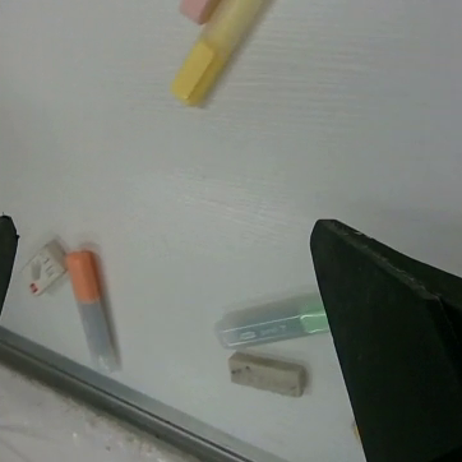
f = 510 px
<question>If a person described the orange highlighter at (81, 262) as being to the left of the grey eraser here, did they get it right?</question>
<answer>yes</answer>
<question>If you read the image row by row starting at the top edge, which of the grey eraser or the yellow highlighter at (234, 17) comes up first?</question>
<answer>the yellow highlighter</answer>
<question>Which way would you flick the orange highlighter at (81, 262), left or right from the camera's view, to widen its gap to the grey eraser?</question>
<answer>left</answer>
<question>If the yellow highlighter at (234, 17) slid straight toward the gripper, which way would it move across this image, left or right?</question>
<answer>left</answer>
